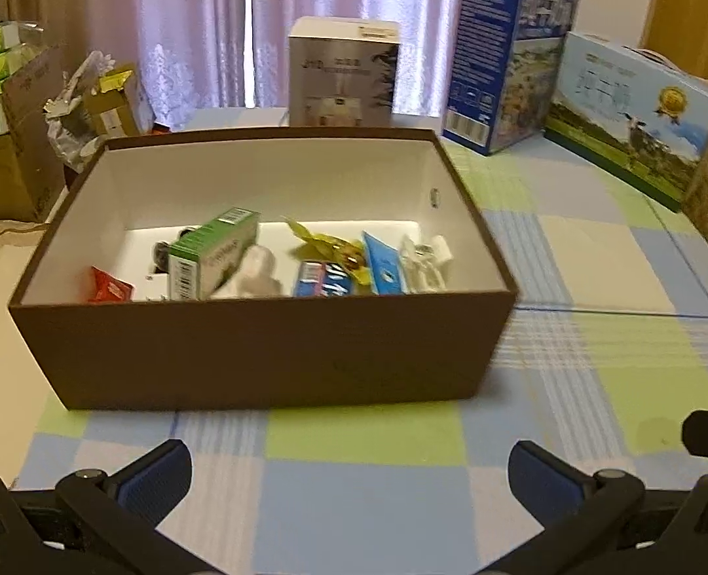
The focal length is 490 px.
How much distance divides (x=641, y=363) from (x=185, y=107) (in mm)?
1616

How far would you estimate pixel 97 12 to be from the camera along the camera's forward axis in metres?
1.304

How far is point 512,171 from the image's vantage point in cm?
66.3

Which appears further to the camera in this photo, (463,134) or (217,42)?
(217,42)

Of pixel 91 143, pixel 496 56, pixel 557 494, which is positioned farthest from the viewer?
pixel 91 143

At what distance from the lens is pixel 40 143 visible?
3.295 ft

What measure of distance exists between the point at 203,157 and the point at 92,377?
0.807ft

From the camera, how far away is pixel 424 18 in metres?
1.369

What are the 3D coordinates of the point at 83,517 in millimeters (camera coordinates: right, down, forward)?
(-48, 40, 70)

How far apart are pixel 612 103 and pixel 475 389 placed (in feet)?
1.817

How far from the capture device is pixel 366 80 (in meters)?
0.542

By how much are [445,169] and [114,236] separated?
13.26 inches

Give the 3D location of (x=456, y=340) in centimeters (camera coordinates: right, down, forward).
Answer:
(6.8, 3.5, 31.9)

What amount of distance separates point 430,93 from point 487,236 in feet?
4.440

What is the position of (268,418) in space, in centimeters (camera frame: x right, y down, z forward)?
(-6.2, 9.5, 34.5)

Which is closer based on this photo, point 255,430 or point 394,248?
point 255,430

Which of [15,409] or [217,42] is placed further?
[217,42]

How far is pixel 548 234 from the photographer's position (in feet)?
1.810

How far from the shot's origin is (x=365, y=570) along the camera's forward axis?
0.863ft

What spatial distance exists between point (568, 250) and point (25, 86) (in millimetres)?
1182

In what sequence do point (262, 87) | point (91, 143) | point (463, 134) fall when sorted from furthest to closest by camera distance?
point (262, 87) > point (91, 143) > point (463, 134)

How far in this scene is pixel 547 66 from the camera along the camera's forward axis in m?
0.679

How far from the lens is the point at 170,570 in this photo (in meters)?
0.058
